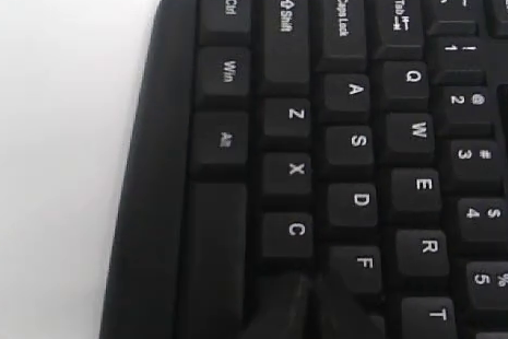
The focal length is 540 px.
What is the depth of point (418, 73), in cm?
17.2
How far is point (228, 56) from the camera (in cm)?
17.2
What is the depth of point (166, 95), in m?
0.17
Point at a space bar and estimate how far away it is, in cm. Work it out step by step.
Pixel: (211, 287)
Edges: (180, 284), (244, 288)
Apparent span = sqrt((244 - 180)**2 + (288 - 284)**2) = 64 px
Actual span ~ 1.8 cm
Distance from the camera = focal length * actual span / apparent span = 540 * 1.8 / 64 = 15.2 cm
